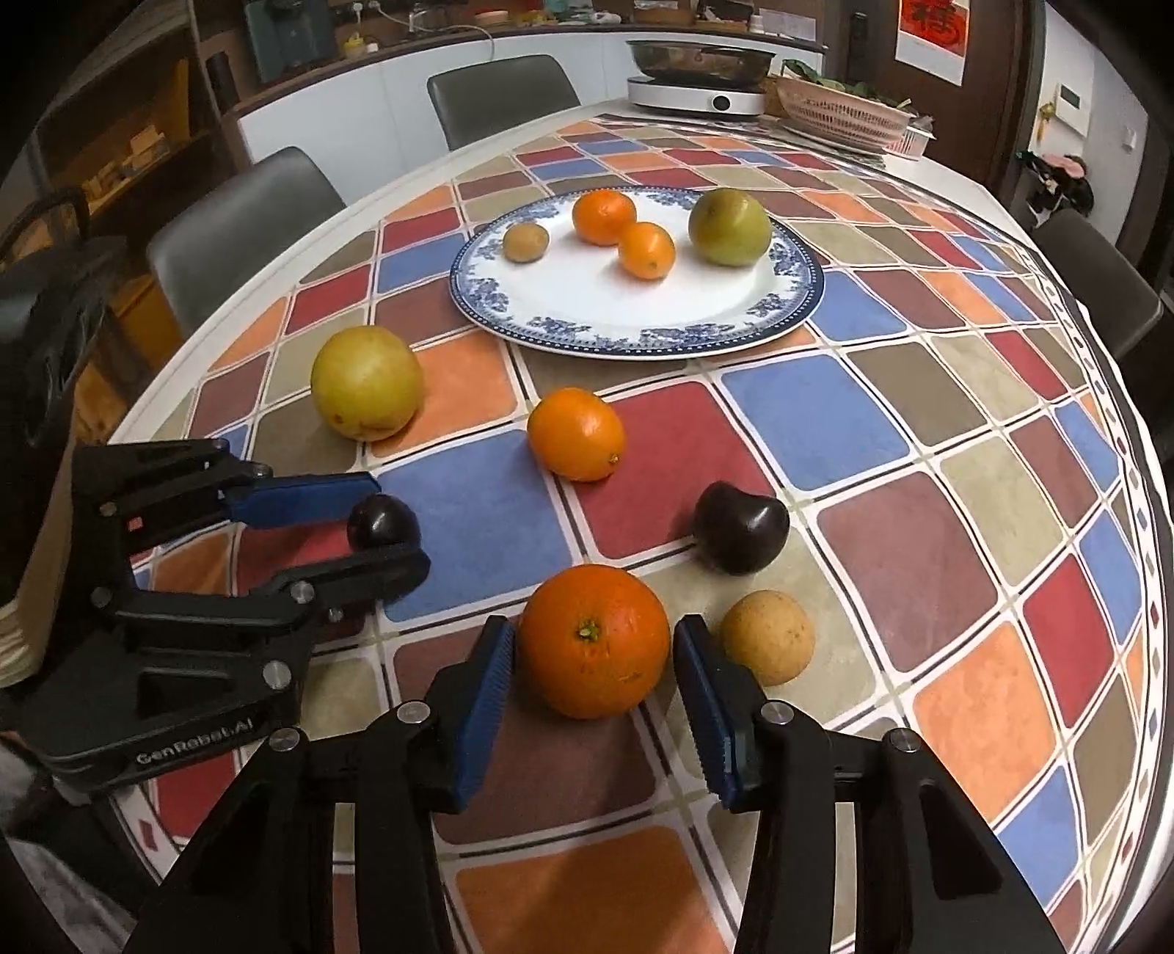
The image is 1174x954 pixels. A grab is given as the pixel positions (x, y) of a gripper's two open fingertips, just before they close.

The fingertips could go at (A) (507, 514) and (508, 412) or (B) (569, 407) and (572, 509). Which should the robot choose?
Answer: B

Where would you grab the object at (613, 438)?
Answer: [[505, 465], [651, 443]]

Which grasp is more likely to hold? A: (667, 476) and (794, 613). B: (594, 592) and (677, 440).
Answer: A

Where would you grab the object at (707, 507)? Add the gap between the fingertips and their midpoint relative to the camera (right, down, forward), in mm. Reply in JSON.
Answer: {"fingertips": [[705, 605], [752, 490]], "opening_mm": 45, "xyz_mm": [44, 12, 140]}

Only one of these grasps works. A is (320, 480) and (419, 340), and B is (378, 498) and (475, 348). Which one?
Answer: A

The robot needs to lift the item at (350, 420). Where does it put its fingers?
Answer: [[311, 448], [444, 360]]

